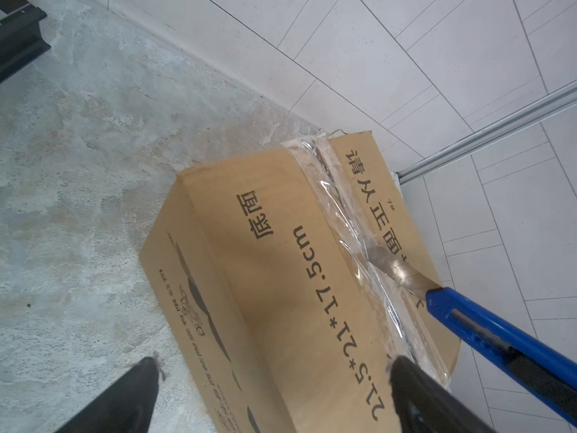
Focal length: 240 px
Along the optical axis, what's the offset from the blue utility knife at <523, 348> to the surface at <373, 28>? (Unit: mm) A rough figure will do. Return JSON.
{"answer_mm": 297}
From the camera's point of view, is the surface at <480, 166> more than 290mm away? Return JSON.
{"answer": true}
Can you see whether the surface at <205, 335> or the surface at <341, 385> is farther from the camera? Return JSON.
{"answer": "surface at <205, 335>"}
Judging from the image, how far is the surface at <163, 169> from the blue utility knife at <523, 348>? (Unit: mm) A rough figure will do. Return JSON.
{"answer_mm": 349}
